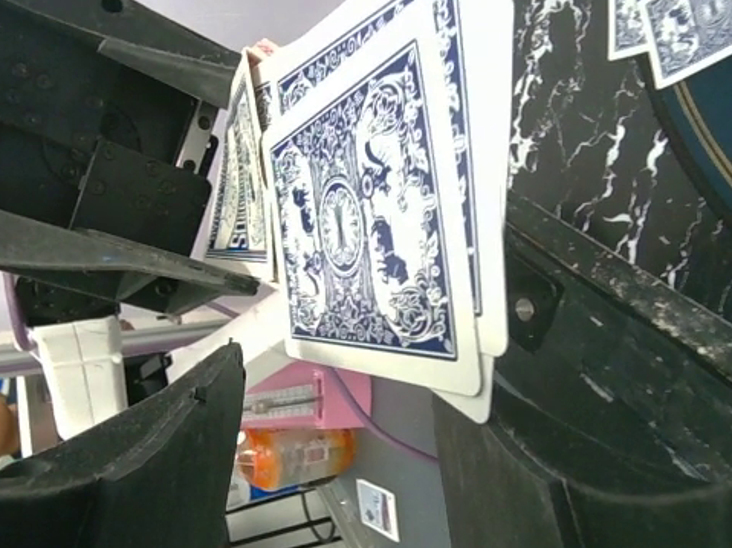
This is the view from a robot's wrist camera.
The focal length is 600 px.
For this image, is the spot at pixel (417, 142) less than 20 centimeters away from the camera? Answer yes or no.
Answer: Yes.
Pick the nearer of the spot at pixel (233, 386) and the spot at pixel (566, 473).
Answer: The spot at pixel (566, 473).
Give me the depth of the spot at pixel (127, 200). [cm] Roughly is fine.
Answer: 24 centimeters.
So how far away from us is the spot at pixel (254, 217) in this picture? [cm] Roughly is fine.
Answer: 19 centimeters.
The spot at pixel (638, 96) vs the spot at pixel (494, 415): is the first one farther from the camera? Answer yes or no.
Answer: Yes.
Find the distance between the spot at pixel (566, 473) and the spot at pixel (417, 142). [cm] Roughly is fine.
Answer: 6 centimeters.
